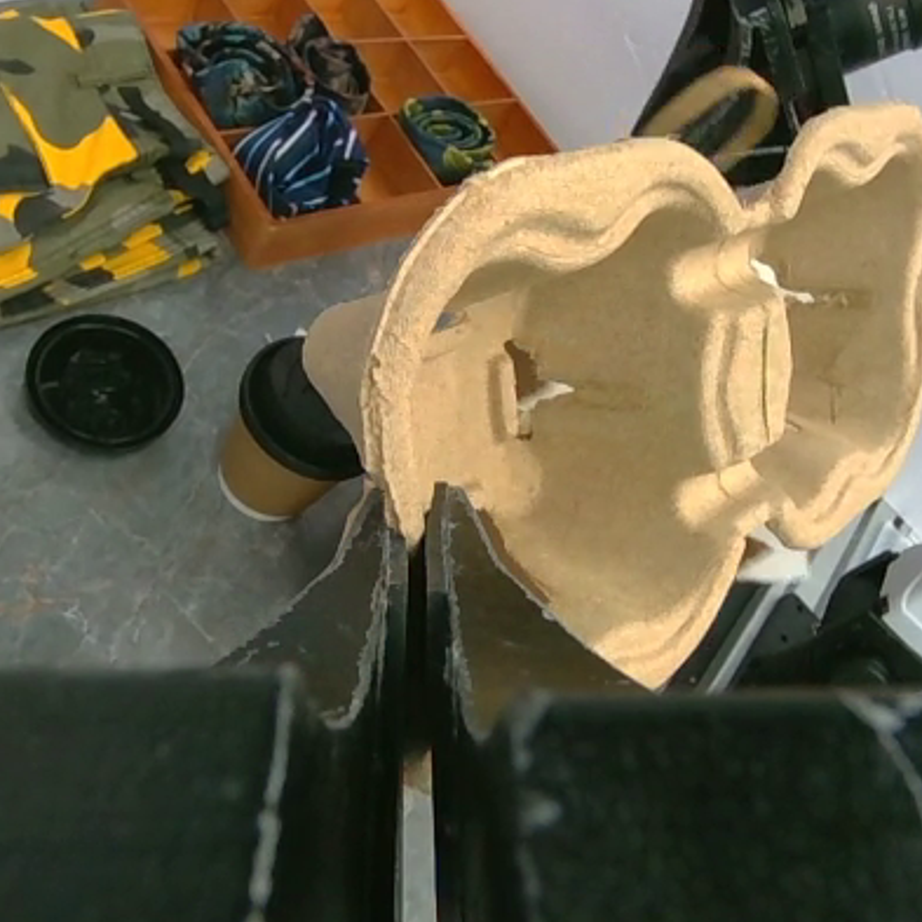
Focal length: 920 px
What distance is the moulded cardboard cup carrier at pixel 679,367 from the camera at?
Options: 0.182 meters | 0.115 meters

0.182 meters

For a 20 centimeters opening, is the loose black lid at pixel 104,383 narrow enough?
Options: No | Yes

Yes

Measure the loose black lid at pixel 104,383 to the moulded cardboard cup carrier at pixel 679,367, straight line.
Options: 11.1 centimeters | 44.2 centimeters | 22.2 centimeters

44.2 centimeters

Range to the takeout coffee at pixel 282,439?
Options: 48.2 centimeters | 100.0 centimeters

48.2 centimeters

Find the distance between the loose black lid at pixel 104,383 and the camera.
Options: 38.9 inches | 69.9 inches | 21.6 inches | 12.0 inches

21.6 inches

